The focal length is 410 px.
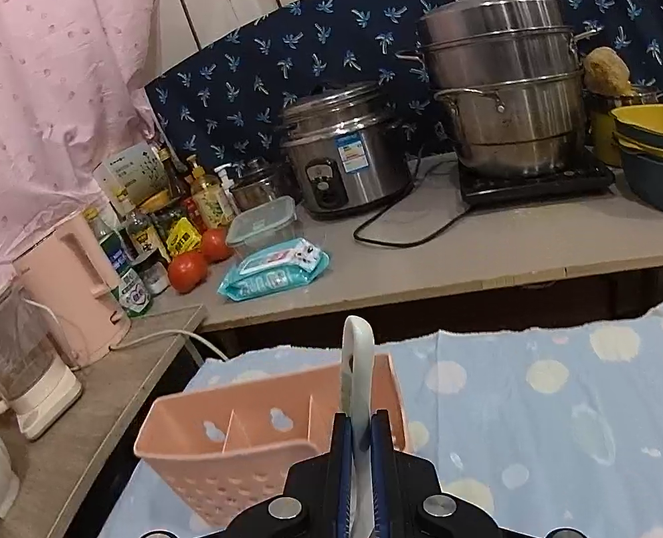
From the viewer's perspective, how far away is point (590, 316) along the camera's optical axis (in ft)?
1.992

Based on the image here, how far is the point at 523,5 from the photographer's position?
19.46 inches

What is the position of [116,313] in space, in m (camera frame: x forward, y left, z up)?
(0.691, 0.397, -0.071)

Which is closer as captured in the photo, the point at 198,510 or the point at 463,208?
the point at 198,510

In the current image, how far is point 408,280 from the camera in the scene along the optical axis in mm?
571

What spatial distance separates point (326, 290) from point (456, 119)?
37.2 cm

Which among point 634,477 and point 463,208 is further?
point 463,208

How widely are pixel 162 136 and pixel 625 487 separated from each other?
136.3cm

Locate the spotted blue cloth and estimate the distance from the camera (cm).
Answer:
[594,443], 27.7 cm

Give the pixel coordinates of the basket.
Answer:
(253, 443)

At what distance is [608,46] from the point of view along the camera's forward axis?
70.0cm

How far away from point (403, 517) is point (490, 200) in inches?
26.72

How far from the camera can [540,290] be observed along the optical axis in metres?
0.577

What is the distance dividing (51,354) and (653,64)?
1337mm

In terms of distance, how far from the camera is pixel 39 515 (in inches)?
13.51

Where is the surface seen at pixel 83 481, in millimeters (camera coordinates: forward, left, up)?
(382, 304, -239)

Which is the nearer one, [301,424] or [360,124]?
[301,424]

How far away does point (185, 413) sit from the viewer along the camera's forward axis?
0.296m

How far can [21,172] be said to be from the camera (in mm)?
712

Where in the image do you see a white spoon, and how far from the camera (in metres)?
[358, 369], 0.107 metres
